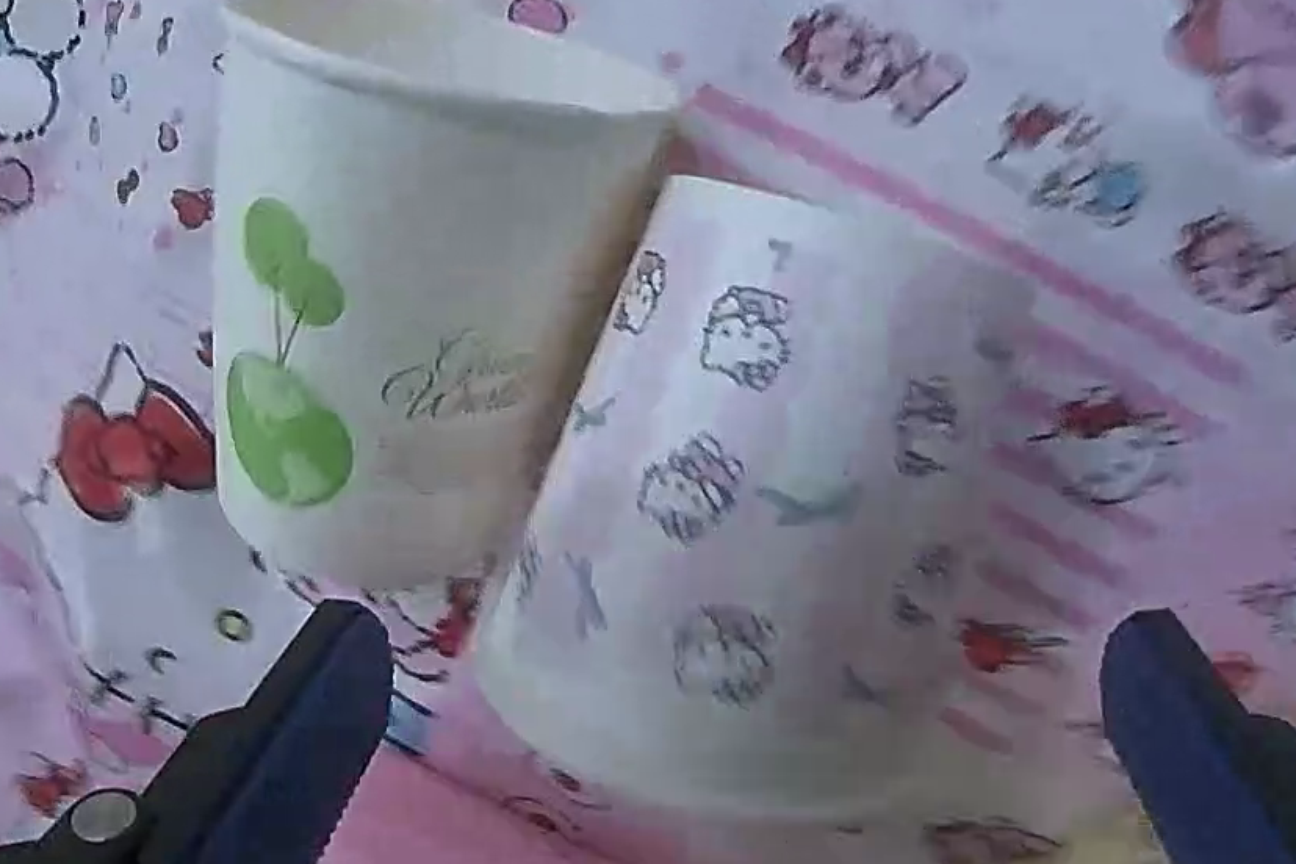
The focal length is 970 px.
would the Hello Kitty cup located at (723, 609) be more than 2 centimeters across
Yes

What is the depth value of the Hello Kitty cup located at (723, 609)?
~4.1 inches

